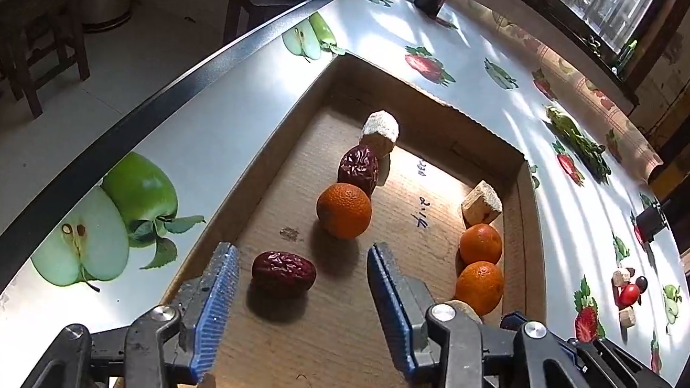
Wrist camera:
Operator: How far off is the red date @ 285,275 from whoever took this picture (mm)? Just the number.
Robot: 153
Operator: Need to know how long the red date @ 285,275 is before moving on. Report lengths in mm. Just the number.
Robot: 32
